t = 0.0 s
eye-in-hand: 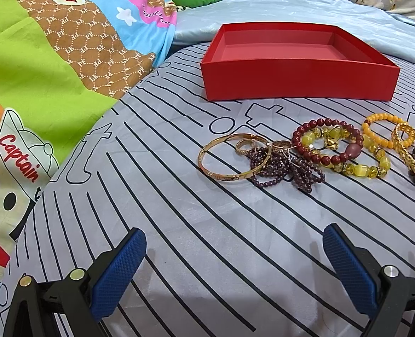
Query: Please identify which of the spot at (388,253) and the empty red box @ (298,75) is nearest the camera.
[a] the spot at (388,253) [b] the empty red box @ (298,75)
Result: [a]
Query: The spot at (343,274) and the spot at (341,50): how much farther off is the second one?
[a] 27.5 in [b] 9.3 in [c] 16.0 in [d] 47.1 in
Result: [b]
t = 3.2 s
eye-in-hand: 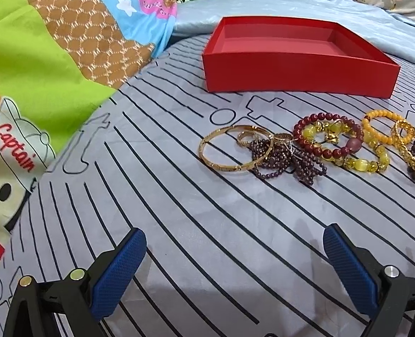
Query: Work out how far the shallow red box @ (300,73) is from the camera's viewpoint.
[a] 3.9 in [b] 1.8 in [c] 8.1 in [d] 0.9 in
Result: [c]
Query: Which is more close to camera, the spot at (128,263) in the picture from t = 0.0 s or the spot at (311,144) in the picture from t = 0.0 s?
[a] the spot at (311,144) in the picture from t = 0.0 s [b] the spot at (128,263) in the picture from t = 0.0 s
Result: [b]
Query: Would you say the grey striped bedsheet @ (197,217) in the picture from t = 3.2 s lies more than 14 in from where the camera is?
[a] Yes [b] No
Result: [b]
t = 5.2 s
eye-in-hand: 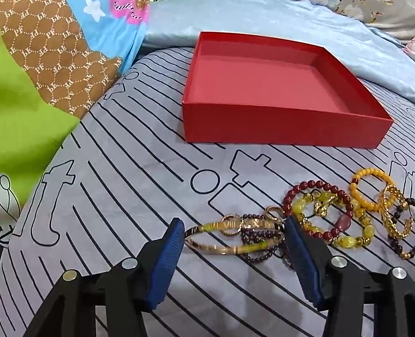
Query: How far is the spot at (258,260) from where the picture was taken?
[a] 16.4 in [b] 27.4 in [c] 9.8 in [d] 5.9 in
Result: [d]
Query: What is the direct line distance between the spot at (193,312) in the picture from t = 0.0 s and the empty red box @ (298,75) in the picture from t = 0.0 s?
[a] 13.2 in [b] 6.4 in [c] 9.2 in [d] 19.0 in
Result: [c]
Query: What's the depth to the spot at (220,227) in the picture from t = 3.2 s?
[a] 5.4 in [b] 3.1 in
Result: [a]
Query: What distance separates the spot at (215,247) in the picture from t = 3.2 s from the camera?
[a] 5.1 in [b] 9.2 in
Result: [a]
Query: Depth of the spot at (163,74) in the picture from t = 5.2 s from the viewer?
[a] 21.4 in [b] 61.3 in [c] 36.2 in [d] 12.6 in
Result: [d]
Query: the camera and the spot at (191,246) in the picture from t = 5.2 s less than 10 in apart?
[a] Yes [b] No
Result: [a]
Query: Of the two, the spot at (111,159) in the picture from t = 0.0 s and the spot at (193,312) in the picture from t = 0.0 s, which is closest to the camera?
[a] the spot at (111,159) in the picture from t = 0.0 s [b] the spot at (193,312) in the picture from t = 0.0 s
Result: [b]
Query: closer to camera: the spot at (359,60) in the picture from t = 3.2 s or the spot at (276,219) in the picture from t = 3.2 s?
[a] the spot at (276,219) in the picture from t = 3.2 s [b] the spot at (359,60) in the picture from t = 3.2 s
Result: [a]
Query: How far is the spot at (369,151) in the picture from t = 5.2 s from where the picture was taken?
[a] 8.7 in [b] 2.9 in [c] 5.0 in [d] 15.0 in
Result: [a]
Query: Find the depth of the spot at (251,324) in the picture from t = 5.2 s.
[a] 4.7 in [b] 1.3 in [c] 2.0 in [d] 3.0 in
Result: [a]
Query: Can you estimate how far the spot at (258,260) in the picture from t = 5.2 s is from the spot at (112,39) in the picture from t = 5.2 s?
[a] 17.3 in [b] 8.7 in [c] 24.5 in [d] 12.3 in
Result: [a]
